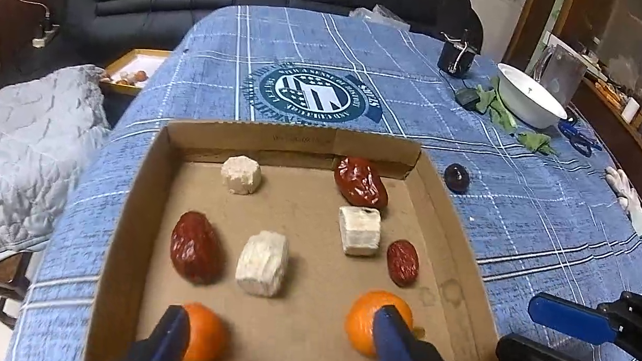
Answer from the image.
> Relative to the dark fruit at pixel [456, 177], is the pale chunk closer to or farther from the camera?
closer
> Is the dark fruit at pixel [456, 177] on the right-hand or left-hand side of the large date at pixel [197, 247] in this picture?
right
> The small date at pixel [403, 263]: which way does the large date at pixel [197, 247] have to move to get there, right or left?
right
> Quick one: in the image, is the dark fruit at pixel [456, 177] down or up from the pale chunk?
up
